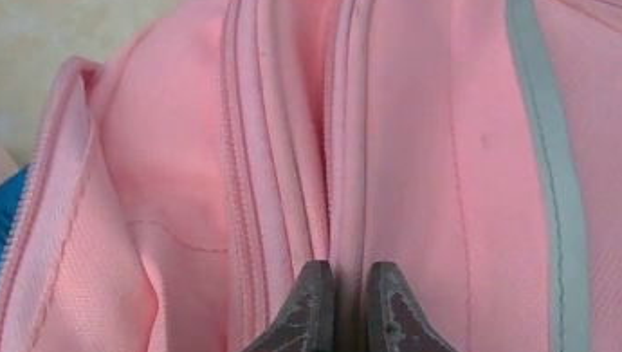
> Tell me the distance from the viewpoint to point [210, 143]. I need it in millimeters.
182 mm.
> Please report the distance between the lens and point [408, 40]. I need it in millimeters.
191 mm.
> From where this photo was taken, how far away is point [574, 18]? I need it in millimeters.
222 mm.
> camera to point [13, 83] distance pls
I need it in millimeters.
511 mm.
> In this picture, how far from the camera is point [386, 255]? I need it in millimeters.
161 mm.
> Estimate depth: point [228, 212]. I need it in millimeters.
171 mm.
> How far is point [383, 8] from where the picture was taken? I need it in millimeters.
194 mm.
